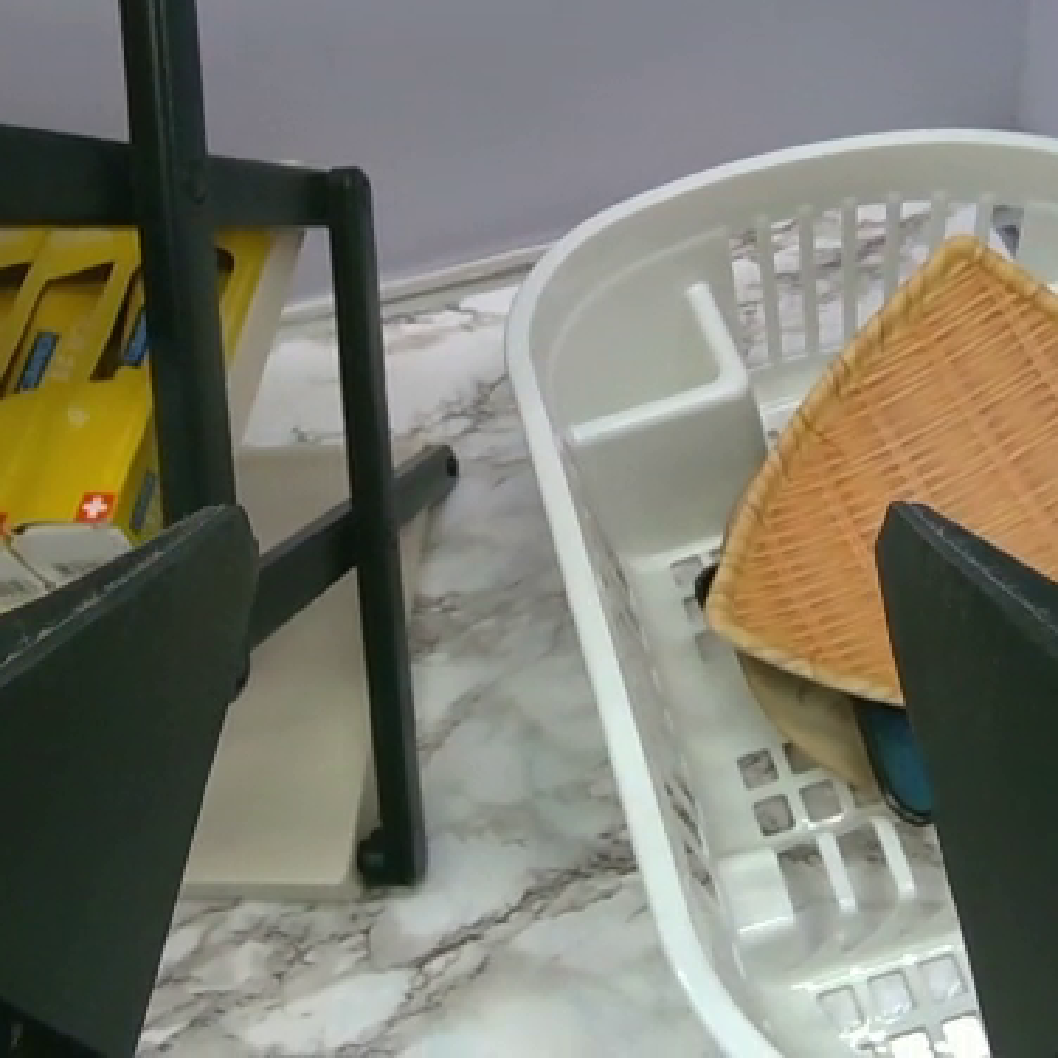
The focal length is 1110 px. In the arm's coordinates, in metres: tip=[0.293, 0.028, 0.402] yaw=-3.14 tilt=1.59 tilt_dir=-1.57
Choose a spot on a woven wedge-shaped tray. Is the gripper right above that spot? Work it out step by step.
Woven wedge-shaped tray: at (980, 403)
Going straight down, the gripper lands at: (707, 964)
Offset right in the image ≈ 0.139 m
Offset up in the image ≈ 0.256 m
Image right, in the arm's axes = (cos(yaw), sin(yaw)) = (cos(-3.14), sin(-3.14)) = (-1.000, -0.002)
Image up, in the arm's axes = (-sin(yaw), cos(yaw)) = (0.002, -1.000)
Move = offset right × image right + offset up × image up = 0.139 × (-1.000, -0.002) + 0.256 × (0.002, -1.000) = (-0.138, -0.256) m
Target = tip + move = (0.293, 0.028) + (-0.138, -0.256) = (0.155, -0.228) m
Length of the move = √((-0.138)² + (-0.256)²) = 0.291 m
Lined up (within 0.02 m)? 0.291 ≥ 0.02, so no
